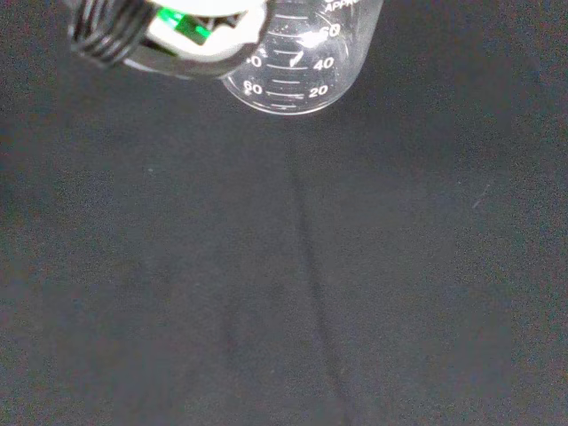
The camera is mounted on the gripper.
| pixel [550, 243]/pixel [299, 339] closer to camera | Pixel [299, 339] |
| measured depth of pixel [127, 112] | 34 cm |
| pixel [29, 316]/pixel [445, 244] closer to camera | Pixel [29, 316] |
